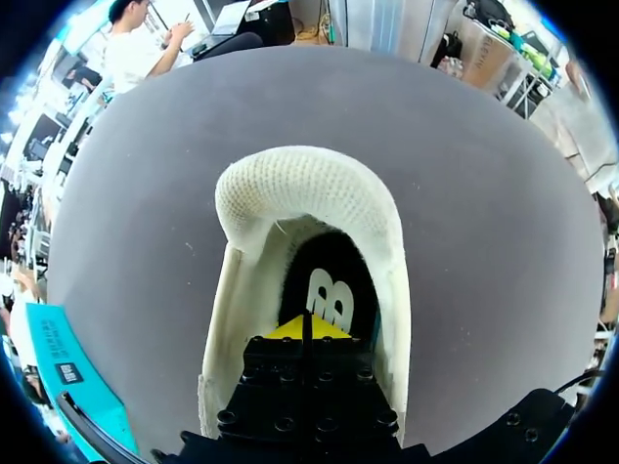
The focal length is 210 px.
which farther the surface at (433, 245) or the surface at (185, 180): the surface at (185, 180)
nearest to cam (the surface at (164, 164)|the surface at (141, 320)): the surface at (141, 320)
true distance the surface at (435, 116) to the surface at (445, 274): 17.2 cm
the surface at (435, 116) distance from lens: 17.5 cm
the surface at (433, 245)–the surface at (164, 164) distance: 29.9 cm
